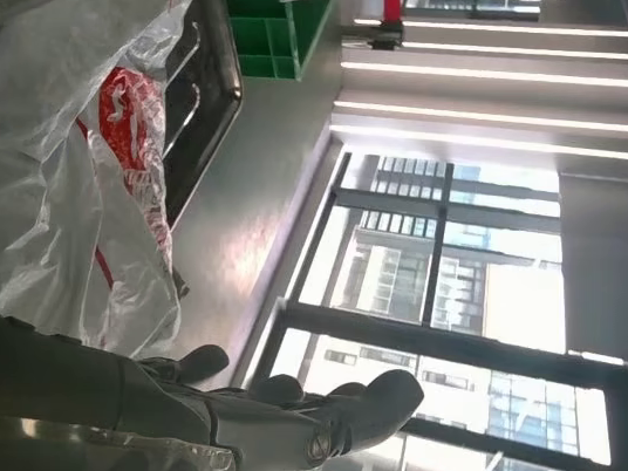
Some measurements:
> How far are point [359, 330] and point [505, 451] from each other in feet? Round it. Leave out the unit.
4
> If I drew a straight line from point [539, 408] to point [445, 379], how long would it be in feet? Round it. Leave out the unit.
2
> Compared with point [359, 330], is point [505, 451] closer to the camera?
Yes.
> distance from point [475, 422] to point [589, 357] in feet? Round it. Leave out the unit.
3
